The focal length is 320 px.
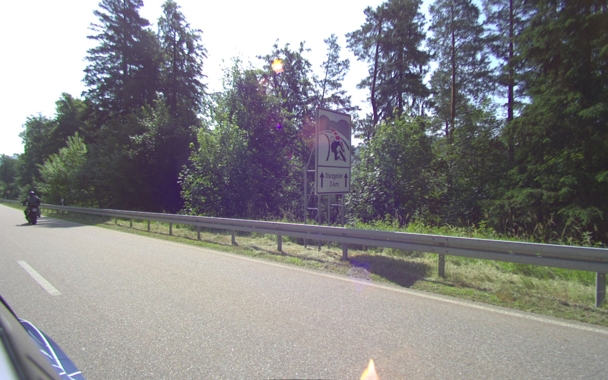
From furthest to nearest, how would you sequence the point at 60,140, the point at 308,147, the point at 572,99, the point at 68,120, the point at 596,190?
the point at 60,140, the point at 68,120, the point at 308,147, the point at 572,99, the point at 596,190

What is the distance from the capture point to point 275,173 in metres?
21.9

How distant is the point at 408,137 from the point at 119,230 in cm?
1338

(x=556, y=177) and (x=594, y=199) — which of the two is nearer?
(x=594, y=199)

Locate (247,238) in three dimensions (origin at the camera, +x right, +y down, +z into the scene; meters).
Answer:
(-1.82, 1.70, 11.15)

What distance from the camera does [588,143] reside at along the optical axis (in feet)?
36.5

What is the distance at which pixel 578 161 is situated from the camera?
37.0 feet

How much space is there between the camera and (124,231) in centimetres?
1345

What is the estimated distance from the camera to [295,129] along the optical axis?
74.7 ft

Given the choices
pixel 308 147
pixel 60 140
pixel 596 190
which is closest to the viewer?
pixel 596 190

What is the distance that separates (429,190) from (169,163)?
18.2m

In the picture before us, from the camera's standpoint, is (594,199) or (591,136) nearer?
(594,199)

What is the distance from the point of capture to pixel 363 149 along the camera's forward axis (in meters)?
49.4

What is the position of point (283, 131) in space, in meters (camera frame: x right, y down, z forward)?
(-1.11, -3.90, 22.02)

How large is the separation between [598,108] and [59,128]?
77.0 metres

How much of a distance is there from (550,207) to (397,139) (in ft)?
19.8

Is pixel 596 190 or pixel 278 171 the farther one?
pixel 278 171

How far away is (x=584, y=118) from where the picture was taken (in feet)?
36.4

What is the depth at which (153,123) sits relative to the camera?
2731 cm

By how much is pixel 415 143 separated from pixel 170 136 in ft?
60.1

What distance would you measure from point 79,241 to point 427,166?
45.5 feet

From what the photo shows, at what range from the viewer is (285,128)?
2065cm

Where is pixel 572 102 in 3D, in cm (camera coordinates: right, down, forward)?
(958, -296, 1110)
